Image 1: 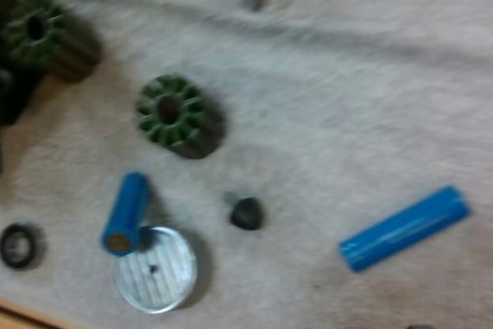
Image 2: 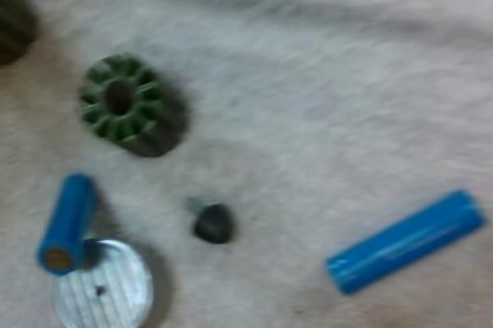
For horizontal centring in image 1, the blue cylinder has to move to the left.
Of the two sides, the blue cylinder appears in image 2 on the right.
